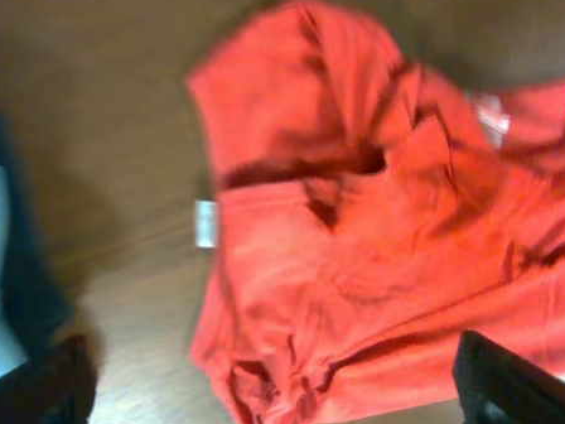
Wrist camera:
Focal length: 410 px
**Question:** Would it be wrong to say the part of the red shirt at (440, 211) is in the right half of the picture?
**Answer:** no

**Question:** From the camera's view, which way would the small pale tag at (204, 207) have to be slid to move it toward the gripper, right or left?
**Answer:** right

